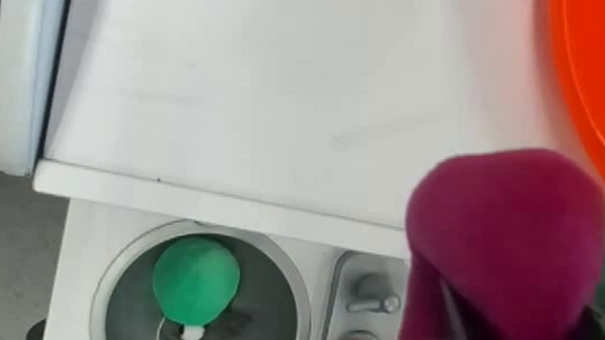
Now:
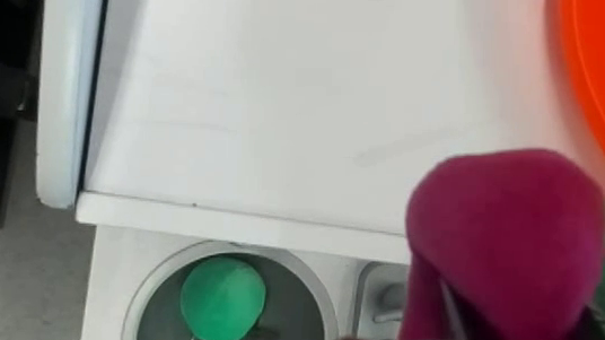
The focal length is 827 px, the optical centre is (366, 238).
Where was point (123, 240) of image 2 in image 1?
[97, 214]
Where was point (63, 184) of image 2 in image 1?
[20, 150]
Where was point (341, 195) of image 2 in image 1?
[314, 179]
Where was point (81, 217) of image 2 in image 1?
[39, 186]
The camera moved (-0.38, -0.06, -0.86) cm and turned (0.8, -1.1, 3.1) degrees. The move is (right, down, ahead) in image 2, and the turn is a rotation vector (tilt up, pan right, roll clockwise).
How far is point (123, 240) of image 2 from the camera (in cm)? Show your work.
In image 1: (97, 214)
Lens distortion: small
Corrected for the turn = (97, 214) rotated by (-0.8, 1.1, -3.1) degrees = (114, 240)
Shift in x = 114 - 123 = -9 px, too small to triangulate
Estimated depth ≈ 61.6 cm
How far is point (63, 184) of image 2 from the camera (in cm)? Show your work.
In image 1: (20, 150)
Lens distortion: small
Corrected for the turn = (20, 150) rotated by (-0.8, 1.1, -3.1) degrees = (35, 181)
Shift in x = 35 - 63 = -28 px
Pixels from centre = 35 - 366 = -331 px
Depth = (focal length * move right - pixels from centre * move ahead) / shift = (827 * (-0.38) - (-331) * (-0.86)) / (-28) = (-314.26 - 284.66) / (-28) = -598.92 / (-28) = 21.4 cm
